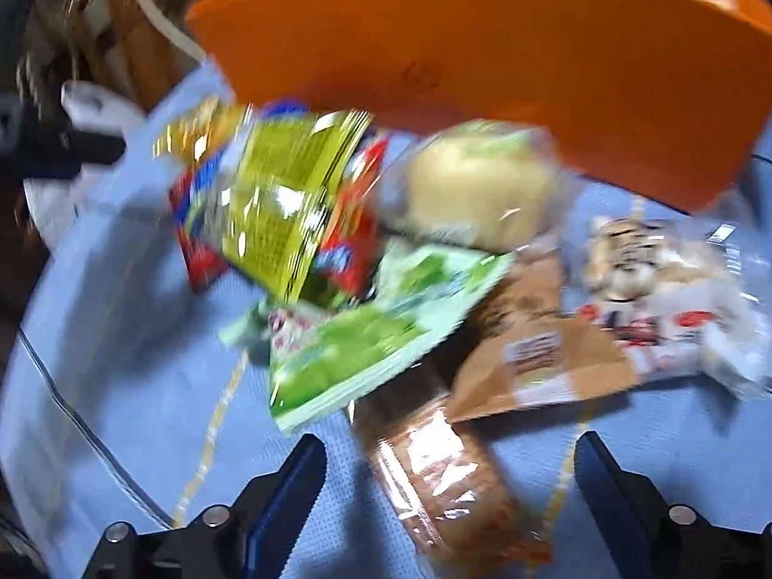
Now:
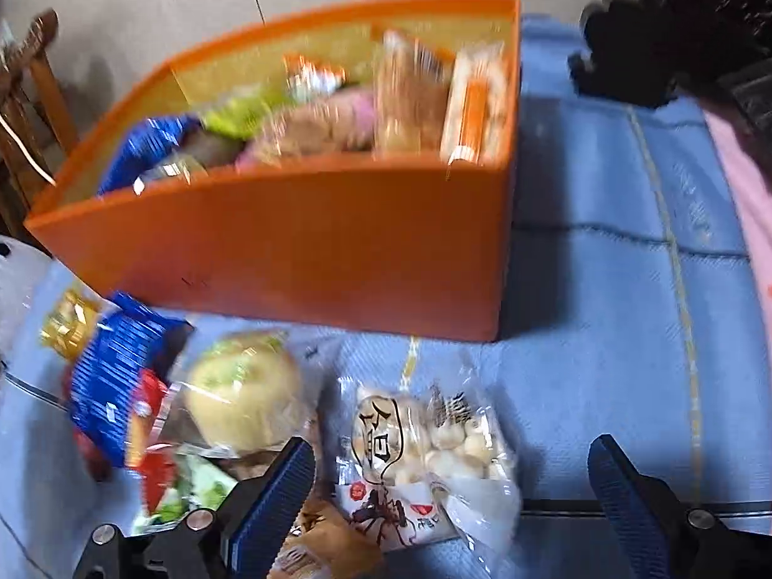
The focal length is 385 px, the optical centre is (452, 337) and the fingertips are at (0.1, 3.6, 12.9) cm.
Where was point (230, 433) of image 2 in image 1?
[474, 213]
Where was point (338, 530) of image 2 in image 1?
[592, 331]
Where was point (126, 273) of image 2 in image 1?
[307, 69]
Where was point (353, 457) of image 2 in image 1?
[587, 281]
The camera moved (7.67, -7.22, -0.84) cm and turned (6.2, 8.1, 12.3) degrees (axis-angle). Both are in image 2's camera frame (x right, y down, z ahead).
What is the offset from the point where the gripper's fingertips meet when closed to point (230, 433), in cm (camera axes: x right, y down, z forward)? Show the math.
Match in image 1: (474, 213)
Lens distortion: too large to triangulate
Depth ≈ 14.2 cm
Right of the camera ≈ -9.5 cm
Down from the camera ≈ 4.1 cm
Offset = (right, down, depth) − fingertips = (-9.5, 4.1, 14.2) − (0.1, 3.6, 12.9) = (-9.6, 0.5, 1.3) cm
If I closed now, would that point be between the fingertips? no
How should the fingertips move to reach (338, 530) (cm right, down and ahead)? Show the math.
Match in image 1: (592, 331)
Lens distortion: too large to triangulate
Depth ≈ 13.6 cm
Right of the camera ≈ -4.6 cm
Down from the camera ≈ 7.7 cm
Offset = (right, down, depth) − fingertips = (-4.6, 7.7, 13.6) − (0.1, 3.6, 12.9) = (-4.7, 4.1, 0.7) cm
If I closed now, would that point be between the fingertips? no
